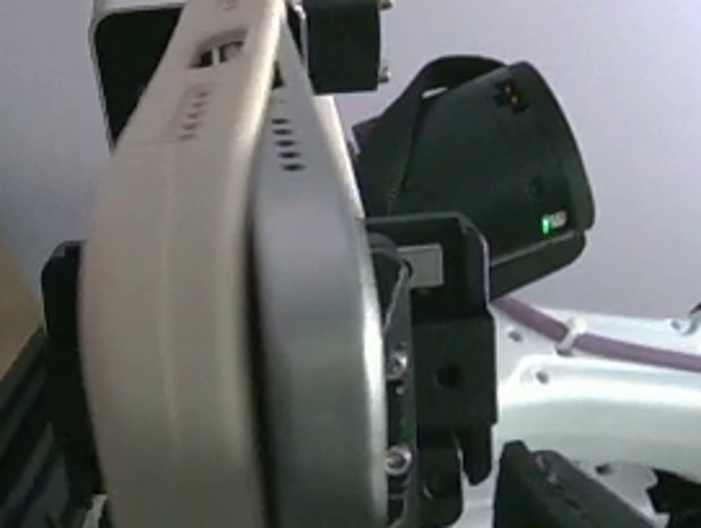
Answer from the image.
> For my depth test, please say which of the point at x=575, y=166 and the point at x=614, y=138 is the farther object. Reply in plain English.
It would be the point at x=614, y=138.
> Ranking the point at x=34, y=482 and the point at x=686, y=47 by distance from the camera, which comes out farther? Reply in plain English.
It would be the point at x=686, y=47.
> Can you tell how far the point at x=190, y=78 is from the camera (millimeters)? Reply in plain English.
96 mm from the camera.
> Where along the depth axis is the point at x=205, y=115, counting from the camera (millimeters)? Reply in plain English.
86 mm or so.
> How far away does the point at x=415, y=9 sit from the point where this was shot (millimeters)? Reply in plain English.
The depth is 716 mm.
